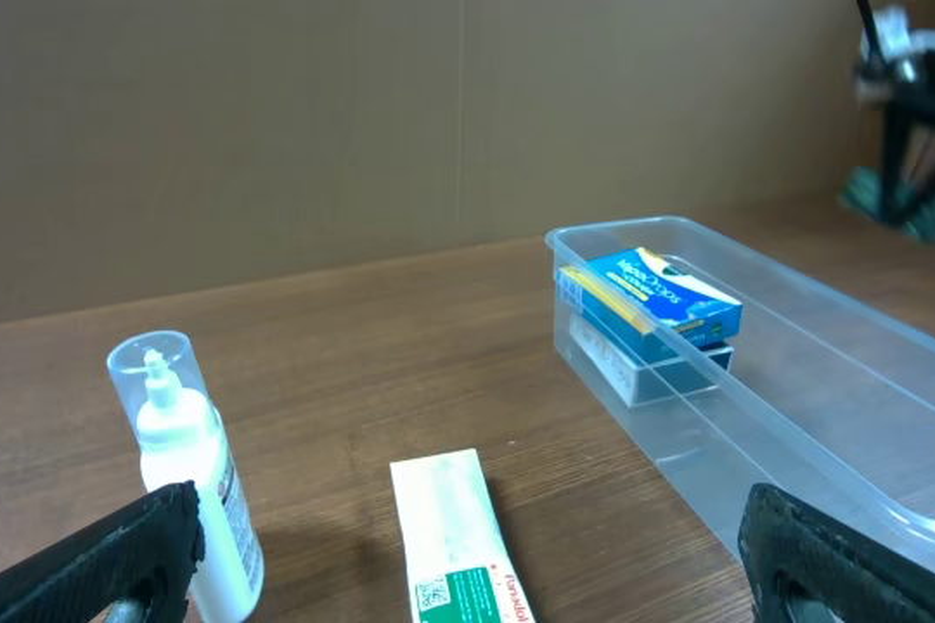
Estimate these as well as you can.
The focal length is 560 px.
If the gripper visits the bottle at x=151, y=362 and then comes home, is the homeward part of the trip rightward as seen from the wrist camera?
Yes.
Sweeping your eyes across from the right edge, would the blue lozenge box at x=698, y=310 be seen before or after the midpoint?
Before.
